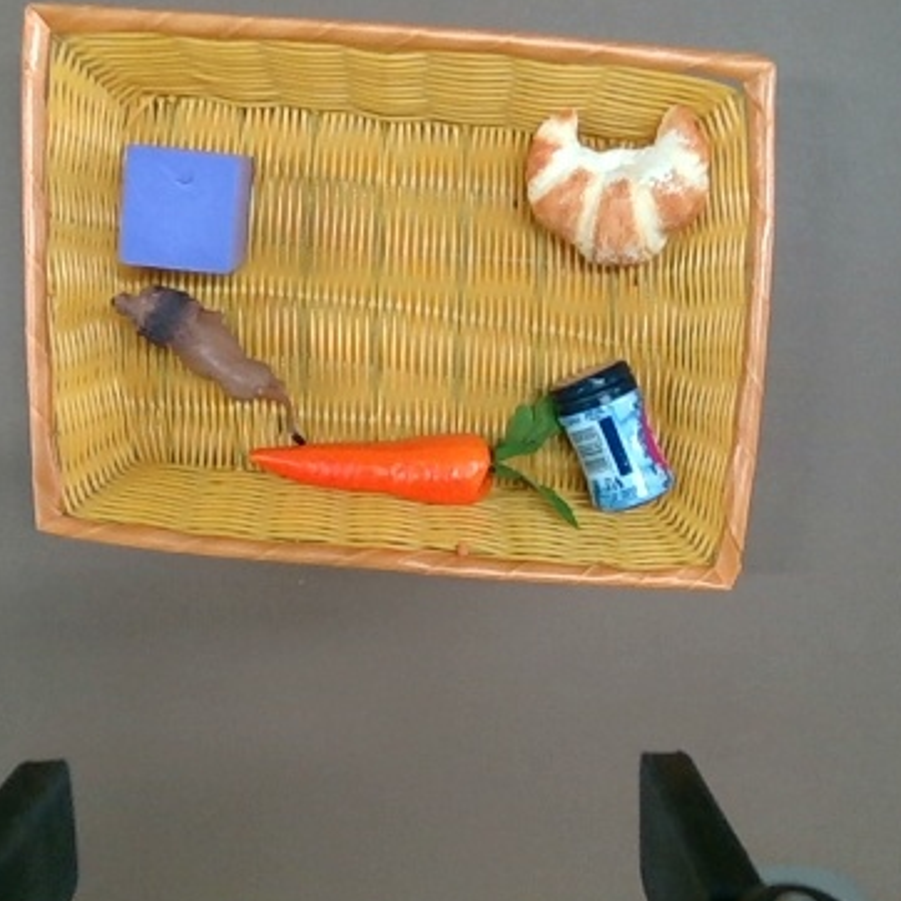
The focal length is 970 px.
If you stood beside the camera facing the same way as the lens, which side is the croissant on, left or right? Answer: right
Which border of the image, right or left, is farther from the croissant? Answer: left
